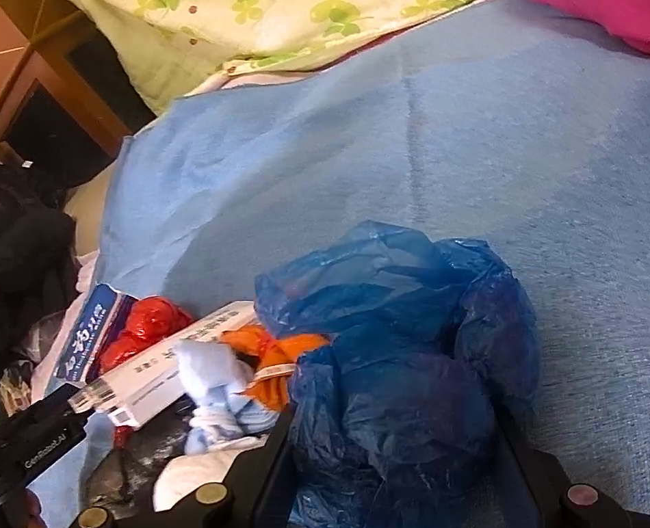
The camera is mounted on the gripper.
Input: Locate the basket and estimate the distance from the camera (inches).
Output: I can't find the basket in this picture.
Input: Say the depth of the pale blue wad at [221, 394].
Output: Around 7.4 in.
Input: Find an orange wrapper. Give the pixel, then the depth in inches.
Output: [282, 360], 7.4 in
